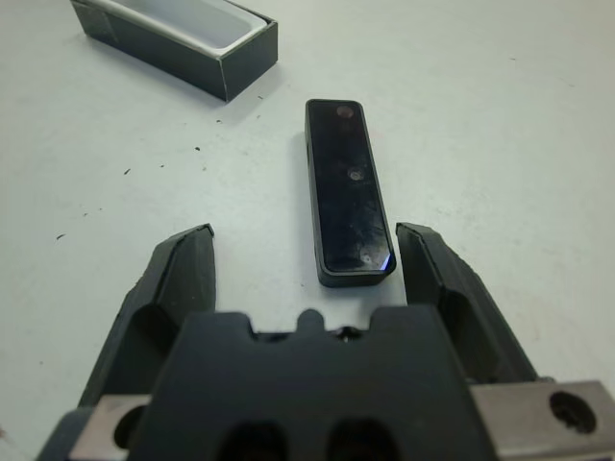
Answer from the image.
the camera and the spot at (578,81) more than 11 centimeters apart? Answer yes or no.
yes

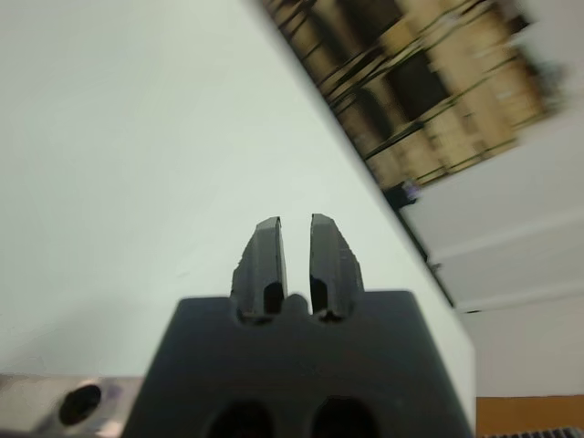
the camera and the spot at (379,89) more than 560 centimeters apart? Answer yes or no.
no

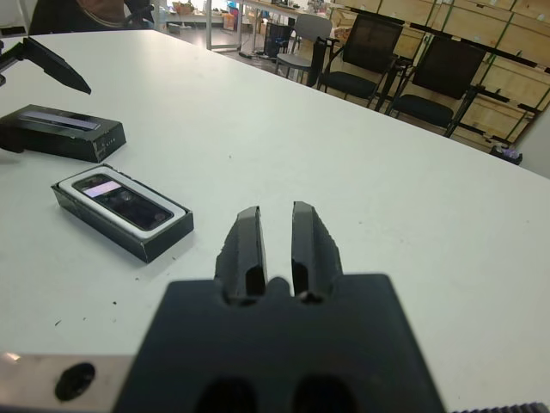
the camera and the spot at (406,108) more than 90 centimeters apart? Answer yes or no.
yes

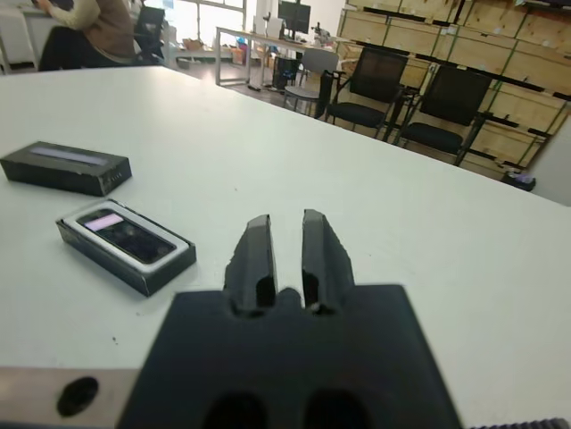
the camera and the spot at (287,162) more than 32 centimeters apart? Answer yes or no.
yes

